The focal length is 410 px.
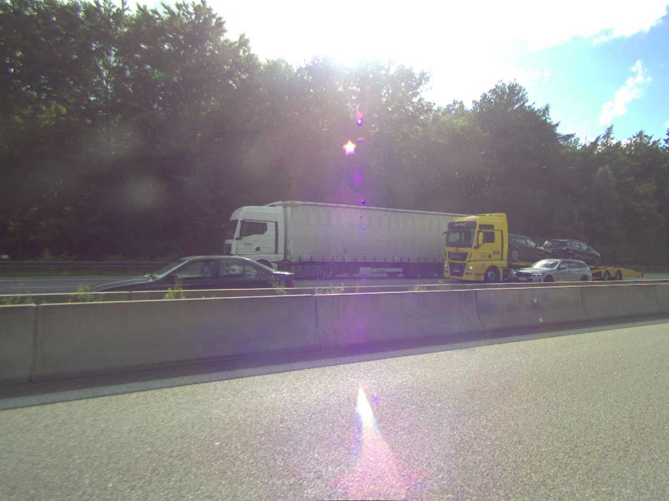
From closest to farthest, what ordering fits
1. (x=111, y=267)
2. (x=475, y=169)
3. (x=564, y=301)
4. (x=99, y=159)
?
(x=564, y=301) < (x=111, y=267) < (x=99, y=159) < (x=475, y=169)

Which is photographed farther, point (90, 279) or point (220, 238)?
point (220, 238)

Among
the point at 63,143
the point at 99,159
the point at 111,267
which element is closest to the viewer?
the point at 111,267

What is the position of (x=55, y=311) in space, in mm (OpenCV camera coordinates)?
(-3245, 689, 5046)

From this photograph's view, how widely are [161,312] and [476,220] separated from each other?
2051 centimetres

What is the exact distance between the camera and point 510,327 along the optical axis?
318 inches

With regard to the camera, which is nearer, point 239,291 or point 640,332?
point 239,291

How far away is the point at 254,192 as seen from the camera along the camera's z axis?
121 ft

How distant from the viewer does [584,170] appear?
6579cm

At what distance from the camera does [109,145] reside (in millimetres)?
37510

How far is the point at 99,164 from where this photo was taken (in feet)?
111

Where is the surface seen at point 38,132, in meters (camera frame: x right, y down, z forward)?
(-19.66, -7.53, 29.03)

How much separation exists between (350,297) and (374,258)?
56.6ft

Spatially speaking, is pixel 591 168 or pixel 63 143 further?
pixel 591 168

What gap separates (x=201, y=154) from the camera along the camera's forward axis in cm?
3182

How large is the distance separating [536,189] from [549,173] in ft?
21.4

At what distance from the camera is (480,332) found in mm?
7578

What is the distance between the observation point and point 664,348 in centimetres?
636

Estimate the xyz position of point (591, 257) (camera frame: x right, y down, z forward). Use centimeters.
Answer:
(1727, 43, 2649)

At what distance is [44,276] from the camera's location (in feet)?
64.4

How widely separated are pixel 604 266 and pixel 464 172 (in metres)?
26.5

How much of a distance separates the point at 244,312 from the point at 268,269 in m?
3.80

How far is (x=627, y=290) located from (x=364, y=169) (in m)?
36.2
